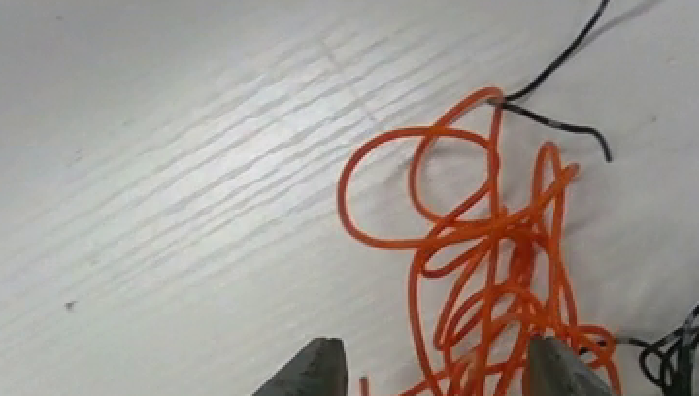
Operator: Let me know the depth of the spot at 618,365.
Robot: roughly 7.3 inches
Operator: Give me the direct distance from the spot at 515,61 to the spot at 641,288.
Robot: roughly 2.3 inches
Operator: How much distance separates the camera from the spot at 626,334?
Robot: roughly 7.3 inches
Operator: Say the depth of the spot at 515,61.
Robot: roughly 7.6 inches
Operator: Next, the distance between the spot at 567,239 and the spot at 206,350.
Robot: roughly 3.6 inches
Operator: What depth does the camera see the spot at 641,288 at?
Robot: roughly 7.3 inches
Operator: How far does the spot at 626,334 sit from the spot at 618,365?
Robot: roughly 0.3 inches
